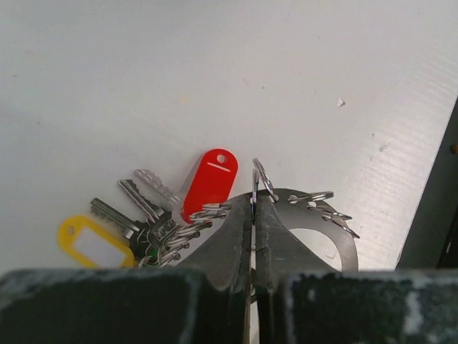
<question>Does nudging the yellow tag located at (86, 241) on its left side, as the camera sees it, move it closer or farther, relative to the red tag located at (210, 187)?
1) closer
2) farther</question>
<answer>1)</answer>
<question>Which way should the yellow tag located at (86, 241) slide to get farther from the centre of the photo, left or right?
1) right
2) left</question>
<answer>2)</answer>
